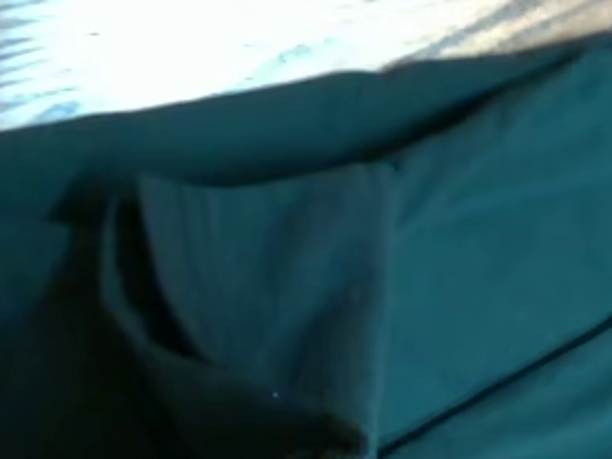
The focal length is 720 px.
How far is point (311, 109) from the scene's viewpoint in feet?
0.847

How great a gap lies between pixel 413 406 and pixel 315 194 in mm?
103

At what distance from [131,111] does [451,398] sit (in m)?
0.173

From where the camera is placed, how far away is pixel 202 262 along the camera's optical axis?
23.9 cm

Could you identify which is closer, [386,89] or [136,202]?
[136,202]

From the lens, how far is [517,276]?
30.3 cm

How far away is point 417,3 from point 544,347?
15.7cm

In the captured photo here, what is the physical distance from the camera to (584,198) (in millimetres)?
308

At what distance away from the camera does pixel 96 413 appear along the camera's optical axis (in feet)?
0.784

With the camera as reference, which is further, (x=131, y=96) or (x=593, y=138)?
(x=593, y=138)

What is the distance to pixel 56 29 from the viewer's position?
0.746 ft

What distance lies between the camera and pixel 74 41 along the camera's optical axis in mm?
230

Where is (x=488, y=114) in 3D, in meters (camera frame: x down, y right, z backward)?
(-0.043, 0.070, -0.276)

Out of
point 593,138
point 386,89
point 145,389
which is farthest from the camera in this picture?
point 593,138

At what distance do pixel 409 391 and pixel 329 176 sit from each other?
98mm

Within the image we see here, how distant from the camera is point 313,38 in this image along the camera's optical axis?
0.839ft

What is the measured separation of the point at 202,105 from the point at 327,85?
45 millimetres

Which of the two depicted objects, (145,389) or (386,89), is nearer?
(145,389)

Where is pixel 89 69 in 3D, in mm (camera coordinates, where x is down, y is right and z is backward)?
(-50, -68, -233)

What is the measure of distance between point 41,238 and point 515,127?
17.7cm

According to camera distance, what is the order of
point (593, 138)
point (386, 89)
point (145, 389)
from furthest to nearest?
point (593, 138) → point (386, 89) → point (145, 389)

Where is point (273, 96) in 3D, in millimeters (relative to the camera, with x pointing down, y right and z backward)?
(-45, -11, -253)

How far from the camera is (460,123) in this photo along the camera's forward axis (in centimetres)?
27.7
